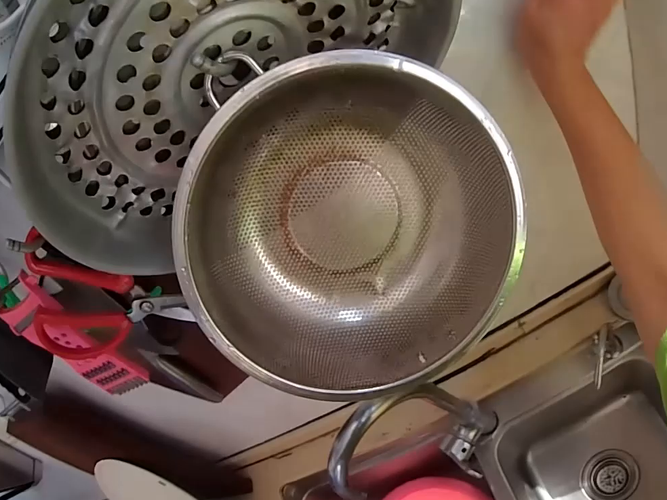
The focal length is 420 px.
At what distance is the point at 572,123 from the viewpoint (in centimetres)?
27.0

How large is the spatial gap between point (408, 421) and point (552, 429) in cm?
27.2

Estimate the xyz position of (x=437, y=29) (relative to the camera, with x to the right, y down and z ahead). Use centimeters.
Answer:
(5.3, -12.8, 21.3)

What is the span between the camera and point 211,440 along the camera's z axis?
26.78 inches

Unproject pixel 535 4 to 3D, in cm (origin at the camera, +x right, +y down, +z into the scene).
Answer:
(14.0, -19.1, 25.1)

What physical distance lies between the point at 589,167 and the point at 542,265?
29.0 centimetres

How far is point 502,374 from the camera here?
600mm

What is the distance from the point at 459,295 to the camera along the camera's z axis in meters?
0.263

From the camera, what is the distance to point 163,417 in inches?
25.57

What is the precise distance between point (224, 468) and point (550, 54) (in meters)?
0.805

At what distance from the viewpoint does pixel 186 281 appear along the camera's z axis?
21.2cm

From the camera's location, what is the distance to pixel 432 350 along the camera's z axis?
0.257m

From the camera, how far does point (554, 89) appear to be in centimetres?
27.2

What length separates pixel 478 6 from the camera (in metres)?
0.296

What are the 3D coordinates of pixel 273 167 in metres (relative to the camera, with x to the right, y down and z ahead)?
(-0.040, -0.051, 0.263)
